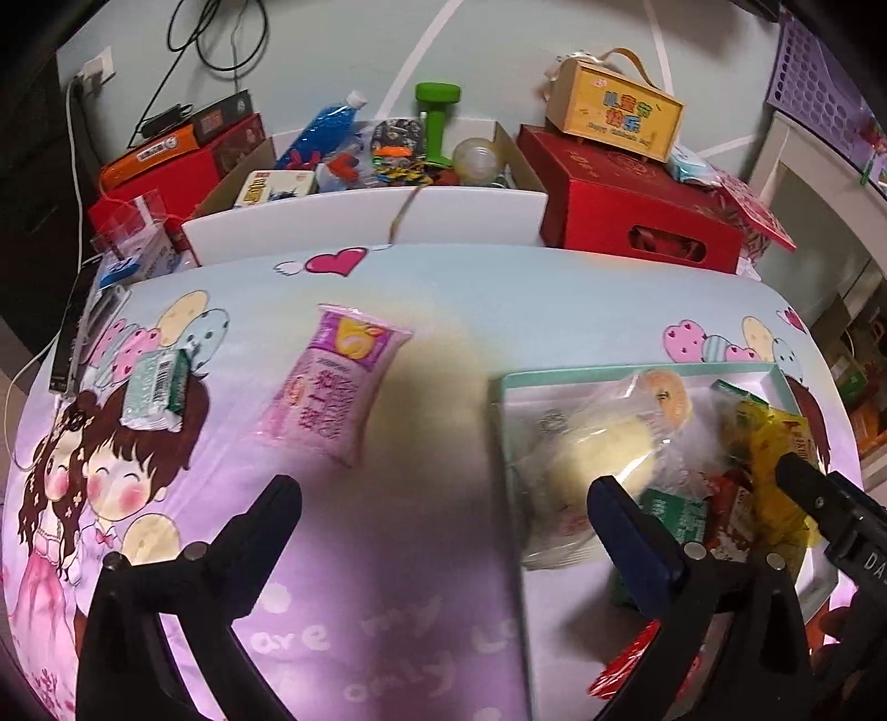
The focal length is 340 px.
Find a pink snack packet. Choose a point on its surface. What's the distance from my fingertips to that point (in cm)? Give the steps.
Where the fingertips would meet: pixel (441, 470), depth ≈ 13.1 cm
Pink snack packet: pixel (333, 383), depth ≈ 18.1 cm
Forward = object depth − fingertip depth = 18.1 − 13.1 = 5.0 cm
Right of the fingertips ≈ -5.9 cm
Down from the fingertips ≈ -3.4 cm
Total distance = √(forward² + right² + down²) = √(5.0² + (-5.9)² + (-3.4)²) = 8.4 cm
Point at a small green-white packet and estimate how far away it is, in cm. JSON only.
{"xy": [156, 397], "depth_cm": 17.9}
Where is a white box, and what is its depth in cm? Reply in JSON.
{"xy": [366, 222], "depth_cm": 31.1}
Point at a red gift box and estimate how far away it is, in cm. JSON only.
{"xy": [638, 206], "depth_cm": 33.0}
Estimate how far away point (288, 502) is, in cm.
9.1
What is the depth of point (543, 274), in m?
0.29
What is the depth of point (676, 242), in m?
0.36
